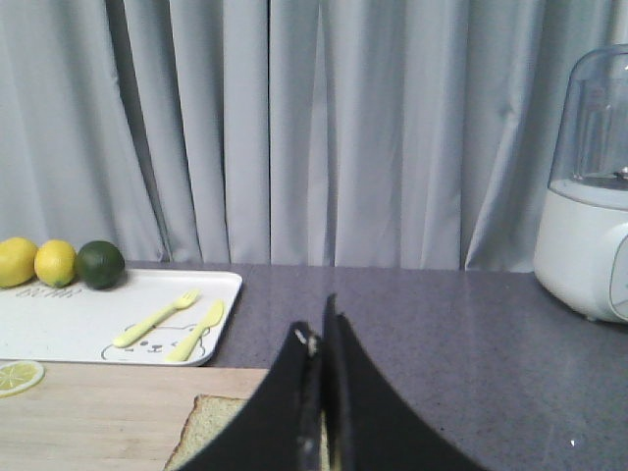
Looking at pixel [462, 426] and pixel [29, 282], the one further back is pixel [29, 282].
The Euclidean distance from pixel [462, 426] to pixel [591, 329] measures 0.30 meters.
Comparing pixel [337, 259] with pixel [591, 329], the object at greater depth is pixel [337, 259].
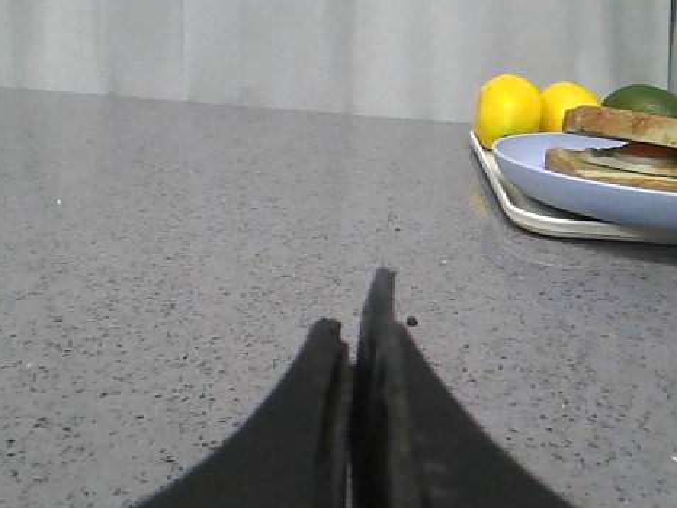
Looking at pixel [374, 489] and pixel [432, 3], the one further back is pixel [432, 3].
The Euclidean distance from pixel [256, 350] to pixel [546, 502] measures 0.25 meters.
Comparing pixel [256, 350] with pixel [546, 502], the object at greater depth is pixel [256, 350].
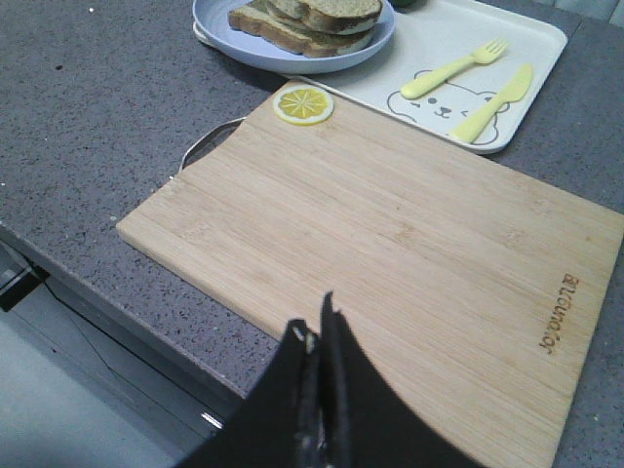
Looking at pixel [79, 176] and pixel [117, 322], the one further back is pixel [79, 176].
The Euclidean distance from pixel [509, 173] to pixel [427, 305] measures 0.16 meters.
